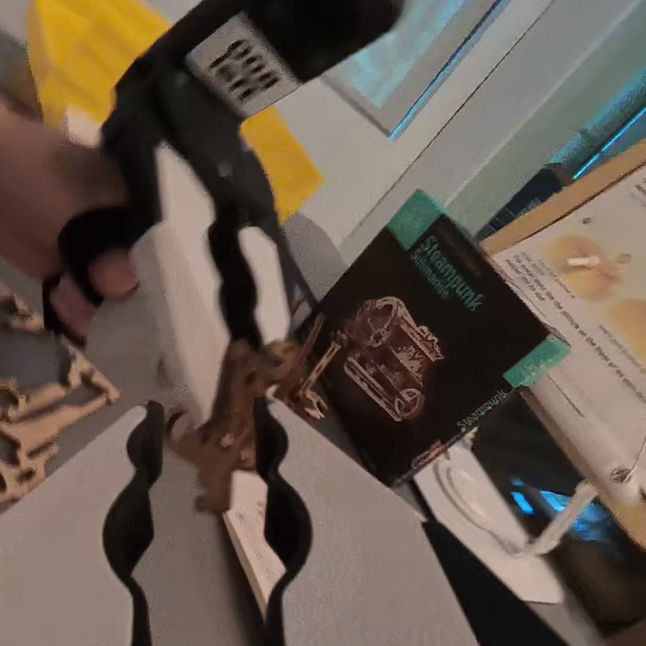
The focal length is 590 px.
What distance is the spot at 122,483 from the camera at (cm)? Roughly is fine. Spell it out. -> Ten centimetres
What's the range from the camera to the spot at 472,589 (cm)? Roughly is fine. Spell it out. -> Eight centimetres
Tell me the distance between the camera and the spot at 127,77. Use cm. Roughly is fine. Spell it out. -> Twenty-four centimetres
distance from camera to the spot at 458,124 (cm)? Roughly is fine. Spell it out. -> Three hundred seventy-seven centimetres
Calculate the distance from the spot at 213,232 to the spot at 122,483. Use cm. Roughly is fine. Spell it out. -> Sixteen centimetres
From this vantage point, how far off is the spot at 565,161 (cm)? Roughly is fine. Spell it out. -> Four hundred forty-one centimetres
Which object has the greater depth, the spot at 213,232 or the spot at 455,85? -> The spot at 455,85
